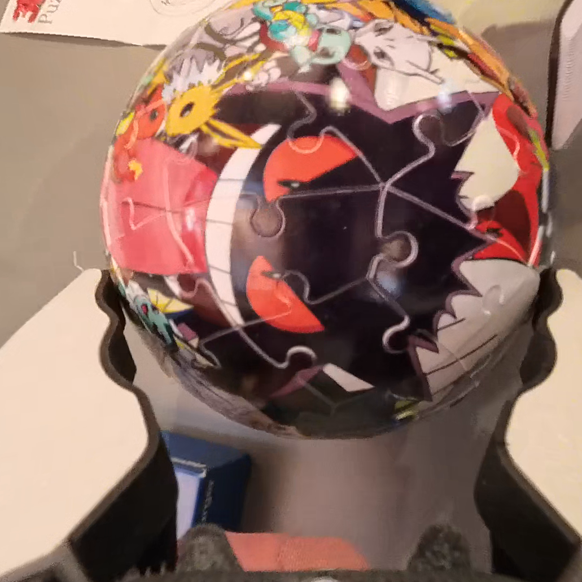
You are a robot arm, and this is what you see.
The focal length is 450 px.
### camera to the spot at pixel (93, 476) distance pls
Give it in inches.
Around 2.7 in

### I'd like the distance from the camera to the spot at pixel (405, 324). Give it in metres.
Around 0.089 m

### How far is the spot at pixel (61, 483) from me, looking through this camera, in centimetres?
Around 6.9 cm

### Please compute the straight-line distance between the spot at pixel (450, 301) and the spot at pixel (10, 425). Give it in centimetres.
Around 8.1 cm

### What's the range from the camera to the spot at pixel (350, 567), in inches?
Around 7.0 in

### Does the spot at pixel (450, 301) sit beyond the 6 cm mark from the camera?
Yep

